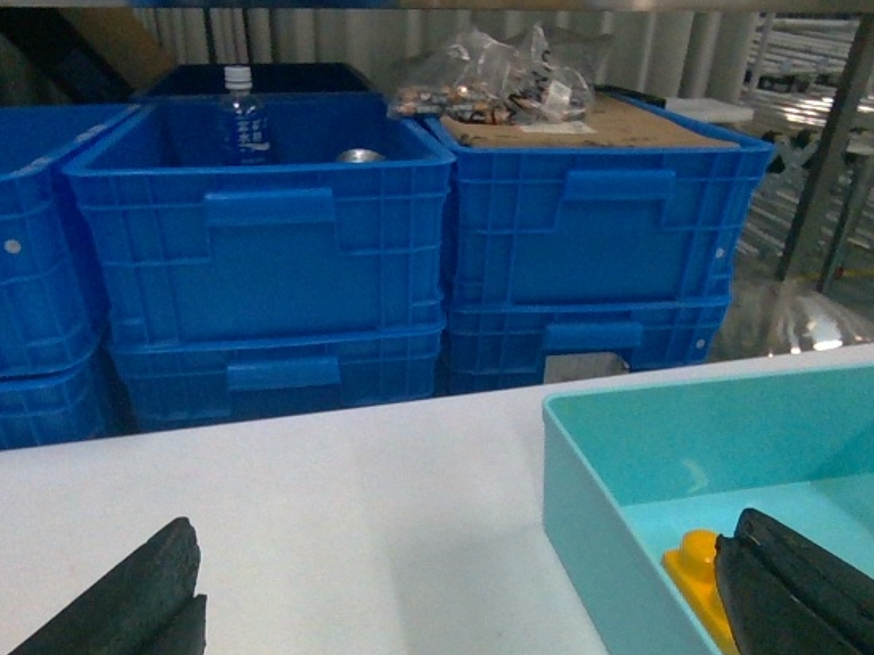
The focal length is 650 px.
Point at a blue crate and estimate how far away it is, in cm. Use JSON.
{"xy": [308, 244], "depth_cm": 55.6}
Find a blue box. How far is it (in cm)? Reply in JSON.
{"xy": [563, 225], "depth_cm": 62.9}
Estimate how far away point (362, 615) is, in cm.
39.0
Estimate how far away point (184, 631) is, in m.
0.096
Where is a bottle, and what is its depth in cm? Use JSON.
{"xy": [241, 118], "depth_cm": 79.6}
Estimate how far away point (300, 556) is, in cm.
43.4
